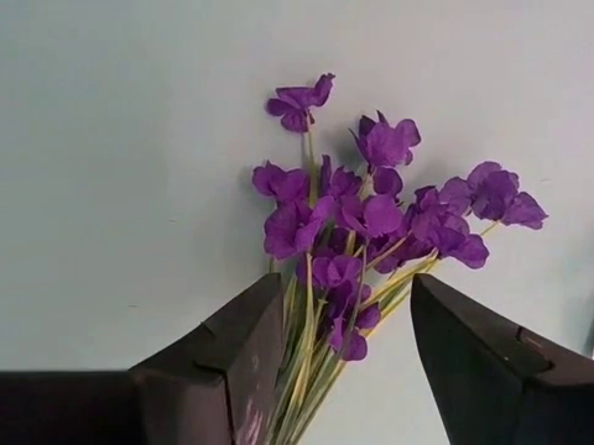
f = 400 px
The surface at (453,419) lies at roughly 8 centimeters from the camera.
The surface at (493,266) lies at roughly 23 centimeters from the camera.
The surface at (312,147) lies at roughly 21 centimeters from the camera.
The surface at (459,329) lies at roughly 7 centimeters from the camera.
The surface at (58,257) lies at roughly 19 centimeters from the camera.
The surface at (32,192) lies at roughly 18 centimeters from the camera.
